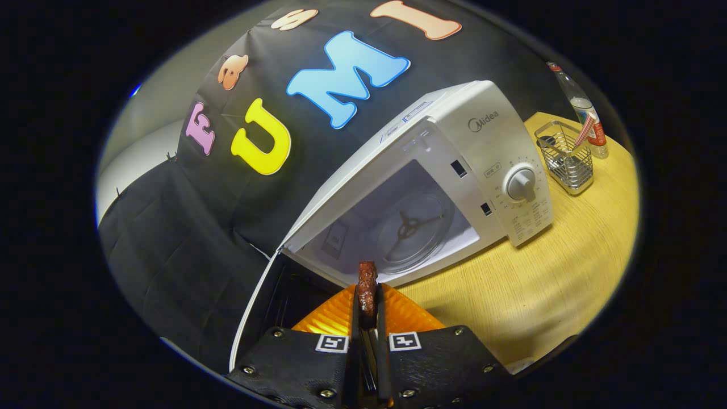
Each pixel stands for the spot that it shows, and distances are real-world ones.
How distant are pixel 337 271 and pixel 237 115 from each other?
0.824m

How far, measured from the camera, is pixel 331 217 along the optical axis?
9.09 inches

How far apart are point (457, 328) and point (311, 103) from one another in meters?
0.687

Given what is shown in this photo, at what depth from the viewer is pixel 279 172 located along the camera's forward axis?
662mm

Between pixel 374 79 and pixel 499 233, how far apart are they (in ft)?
1.778

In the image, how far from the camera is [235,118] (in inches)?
21.74

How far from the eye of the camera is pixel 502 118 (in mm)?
103

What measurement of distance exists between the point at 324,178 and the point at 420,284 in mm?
519

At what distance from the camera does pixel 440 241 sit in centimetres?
29.9

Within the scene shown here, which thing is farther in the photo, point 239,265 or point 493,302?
point 239,265

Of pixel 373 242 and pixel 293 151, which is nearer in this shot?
pixel 373 242

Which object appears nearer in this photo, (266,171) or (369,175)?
(369,175)

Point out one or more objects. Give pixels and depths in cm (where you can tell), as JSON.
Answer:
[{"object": "clear bottle", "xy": [585, 108]}, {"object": "wooden table", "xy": [539, 284]}, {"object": "white microwave", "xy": [488, 147], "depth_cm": 12.4}, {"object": "wire mesh holder", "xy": [565, 159]}, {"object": "orange ribbed plate", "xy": [335, 318], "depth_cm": 8.6}, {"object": "glass turntable", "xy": [412, 227]}]

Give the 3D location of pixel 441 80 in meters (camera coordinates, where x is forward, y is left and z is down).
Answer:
(0.355, -0.201, -0.416)

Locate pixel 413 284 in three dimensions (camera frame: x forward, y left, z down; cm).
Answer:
(31.7, -8.3, 15.5)

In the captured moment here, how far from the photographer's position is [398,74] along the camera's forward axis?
38.1 centimetres

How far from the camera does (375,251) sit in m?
0.422

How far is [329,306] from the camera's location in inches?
3.94
